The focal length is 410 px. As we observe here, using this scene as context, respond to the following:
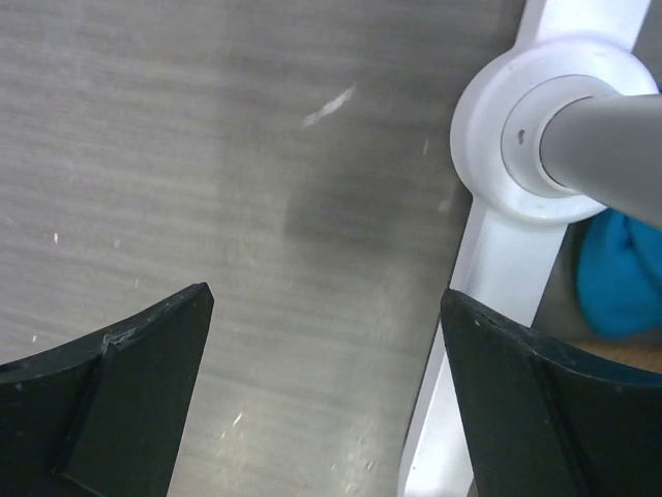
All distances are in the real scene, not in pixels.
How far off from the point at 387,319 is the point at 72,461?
13.6 centimetres

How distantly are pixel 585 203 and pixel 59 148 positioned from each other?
22.3cm

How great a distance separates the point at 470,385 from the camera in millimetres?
119

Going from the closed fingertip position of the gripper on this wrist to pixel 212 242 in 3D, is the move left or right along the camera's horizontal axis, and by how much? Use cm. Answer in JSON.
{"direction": "left", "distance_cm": 5.4}

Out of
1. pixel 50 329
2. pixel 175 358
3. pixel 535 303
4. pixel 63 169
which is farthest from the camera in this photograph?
pixel 50 329

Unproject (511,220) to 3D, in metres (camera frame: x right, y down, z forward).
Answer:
(0.061, -0.010, 0.137)

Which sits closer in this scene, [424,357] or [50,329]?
[424,357]

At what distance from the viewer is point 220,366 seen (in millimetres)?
216

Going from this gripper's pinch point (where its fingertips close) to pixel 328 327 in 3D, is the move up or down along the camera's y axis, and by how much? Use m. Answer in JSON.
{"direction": "down", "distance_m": 0.020}

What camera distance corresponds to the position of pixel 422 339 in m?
0.187

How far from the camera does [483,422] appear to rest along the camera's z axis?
0.109m

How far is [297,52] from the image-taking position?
0.512 feet

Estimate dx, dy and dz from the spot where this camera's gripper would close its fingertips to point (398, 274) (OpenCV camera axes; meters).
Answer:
(0.032, -0.006, 0.029)

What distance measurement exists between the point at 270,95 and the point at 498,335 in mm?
124

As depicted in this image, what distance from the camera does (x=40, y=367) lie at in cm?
7.3

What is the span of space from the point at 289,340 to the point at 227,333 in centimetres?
3.3

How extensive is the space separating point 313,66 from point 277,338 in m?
0.125

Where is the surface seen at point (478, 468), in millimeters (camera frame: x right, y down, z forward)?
(41, 61, 112)

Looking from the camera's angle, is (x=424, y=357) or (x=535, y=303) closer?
(x=535, y=303)

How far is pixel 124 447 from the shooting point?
0.088 m

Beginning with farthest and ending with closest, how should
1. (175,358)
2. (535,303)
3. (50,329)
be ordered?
(50,329)
(535,303)
(175,358)

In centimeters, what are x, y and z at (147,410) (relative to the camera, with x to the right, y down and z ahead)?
(-4.6, 4.0, 10.0)

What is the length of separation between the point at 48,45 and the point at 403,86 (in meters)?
0.156

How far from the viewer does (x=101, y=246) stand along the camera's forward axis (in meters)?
0.206

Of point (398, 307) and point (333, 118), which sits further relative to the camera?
point (398, 307)

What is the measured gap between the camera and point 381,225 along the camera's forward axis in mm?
172

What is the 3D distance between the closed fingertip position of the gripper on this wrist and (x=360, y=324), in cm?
4.7
